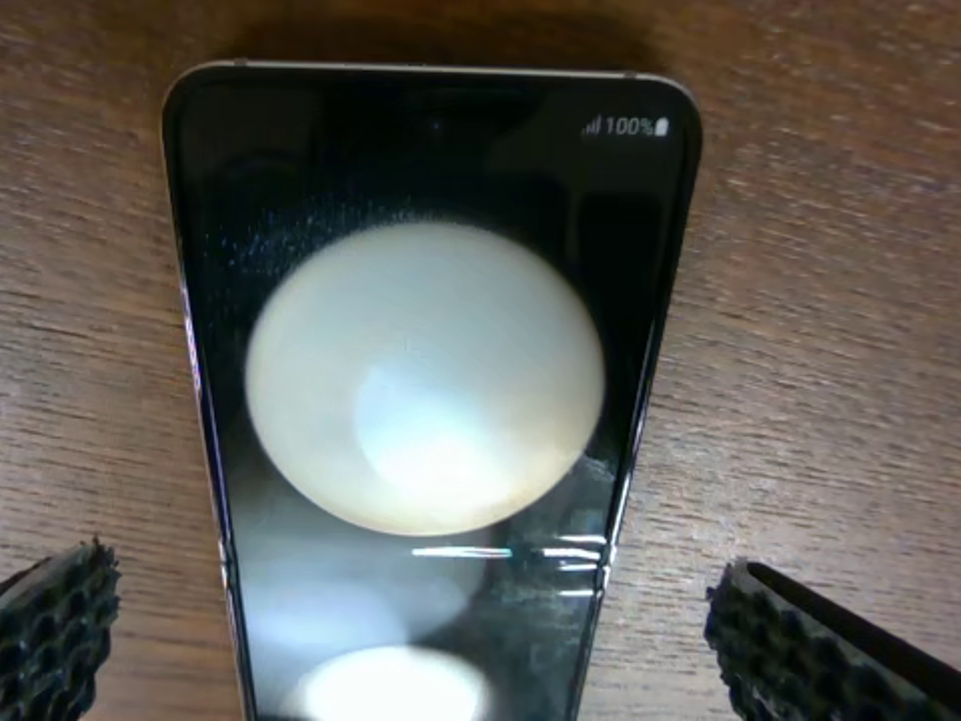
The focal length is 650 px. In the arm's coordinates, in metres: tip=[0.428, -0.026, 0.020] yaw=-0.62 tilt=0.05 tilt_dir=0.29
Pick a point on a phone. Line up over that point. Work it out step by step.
Phone: at (429, 211)
Spot straight below the gripper: (419, 516)
Error right in the image ≈ 0.001 m
Error up in the image ≈ 0.051 m
Image right, in the arm's axes = (cos(yaw), sin(yaw)) = (cos(-0.62), sin(-0.62)) = (0.814, -0.581)
Image up, in the arm's axes = (-sin(yaw), cos(yaw)) = (0.581, 0.814)
Move = error right × image right + error up × image up = 0.001 × (0.814, -0.581) + 0.051 × (0.581, 0.814) = (0.030, 0.041) m
New position = tip + move = (0.428, -0.026) + (0.030, 0.041) = (0.458, 0.015) m
Distance to move = √(0.030² + 0.041²) = 0.051 m
Already lined up (within 0.02 m)? 0.051 ≥ 0.02, so no
